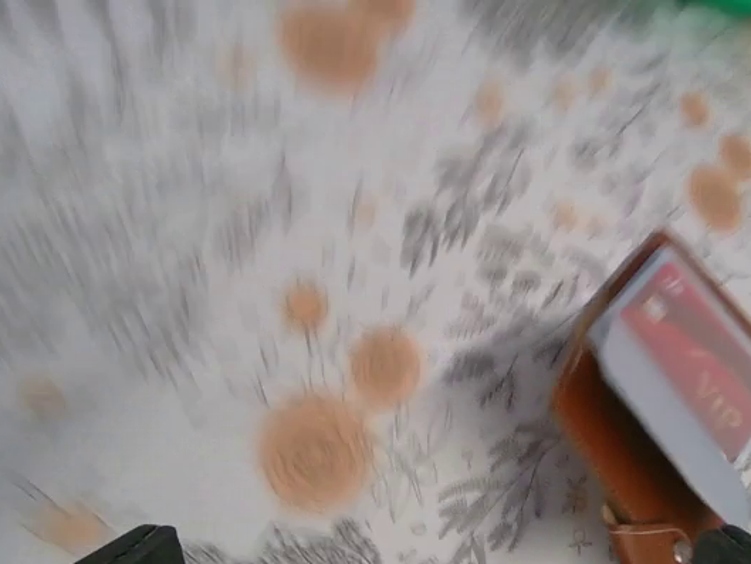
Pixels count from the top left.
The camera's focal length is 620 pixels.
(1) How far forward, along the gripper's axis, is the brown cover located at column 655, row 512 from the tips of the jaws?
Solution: 10.3 cm
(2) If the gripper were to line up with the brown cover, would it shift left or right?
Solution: Right
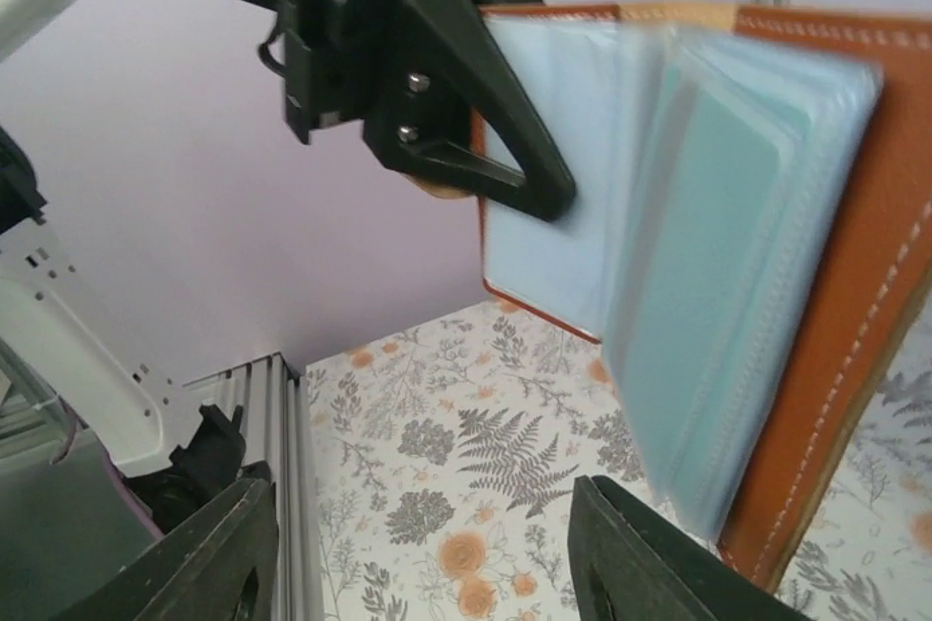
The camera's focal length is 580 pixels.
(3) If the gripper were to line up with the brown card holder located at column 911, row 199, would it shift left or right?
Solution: Right
